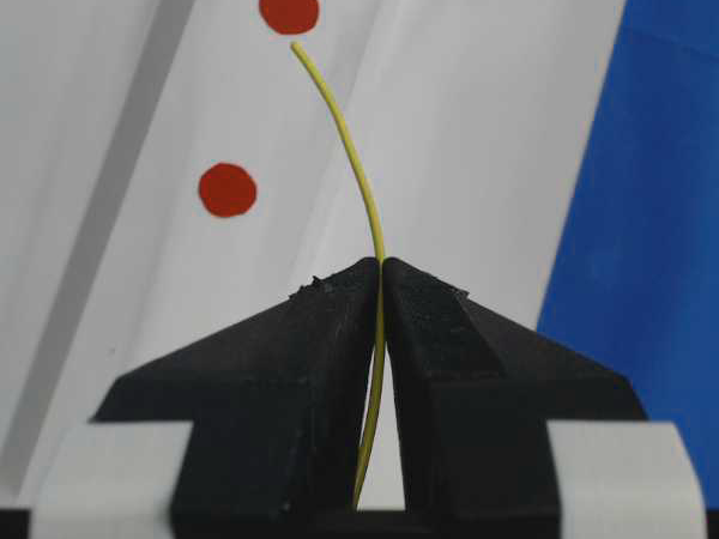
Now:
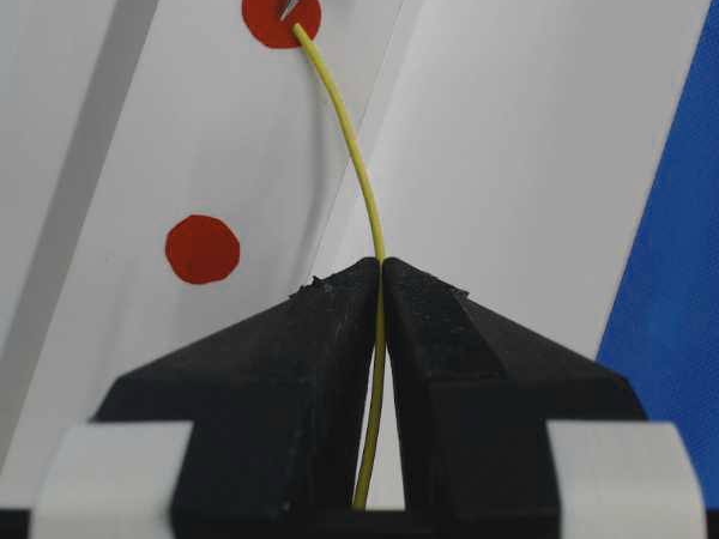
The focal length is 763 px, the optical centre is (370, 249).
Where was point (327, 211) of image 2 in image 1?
[325, 161]
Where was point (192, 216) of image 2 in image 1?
[219, 164]
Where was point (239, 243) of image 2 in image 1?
[255, 185]
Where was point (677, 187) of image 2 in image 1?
[608, 156]
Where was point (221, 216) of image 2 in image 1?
[242, 164]
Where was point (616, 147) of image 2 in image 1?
[555, 121]
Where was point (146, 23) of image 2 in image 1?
[184, 17]
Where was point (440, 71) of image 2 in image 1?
[412, 61]
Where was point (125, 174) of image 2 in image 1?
[167, 131]
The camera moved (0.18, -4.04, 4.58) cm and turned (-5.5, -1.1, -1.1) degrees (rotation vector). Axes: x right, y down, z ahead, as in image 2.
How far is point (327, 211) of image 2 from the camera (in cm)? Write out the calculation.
Match in image 1: (325, 161)
Lens distortion: small
With the camera's turn undone = (325, 161) rotated by (5.5, 1.1, 1.1) degrees = (342, 85)
Parallax in y = 85 - 211 = -126 px
Pixels from centre = 85 - 249 = -164 px
Depth = (focal length * move down - pixels from centre * move ahead) / parallax = (763 * (-4.04) - (-164) * 4.58) / (-126) = (-3082.52 - (-751.12)) / (-126) = -2331.4 / (-126) = 18.5 cm
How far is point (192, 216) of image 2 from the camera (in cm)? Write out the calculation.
Match in image 1: (219, 164)
Lens distortion: small
With the camera's turn undone = (219, 164) rotated by (5.5, 1.1, 1.1) degrees = (234, 86)
Parallax in y = 86 - 216 = -130 px
Pixels from centre = 86 - 249 = -163 px
Depth = (focal length * move down - pixels from centre * move ahead) / parallax = (763 * (-4.04) - (-163) * 4.58) / (-130) = (-3082.52 - (-746.54)) / (-130) = -2335.98 / (-130) = 18.0 cm
